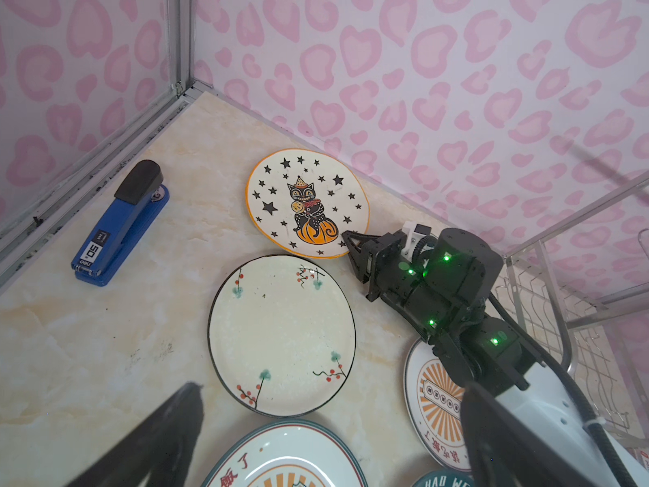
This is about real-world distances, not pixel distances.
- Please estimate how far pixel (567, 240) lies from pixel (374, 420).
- about 63.7 centimetres
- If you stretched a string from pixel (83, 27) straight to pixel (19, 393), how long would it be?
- about 39.2 centimetres
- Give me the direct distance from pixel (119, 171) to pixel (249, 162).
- about 19.2 centimetres
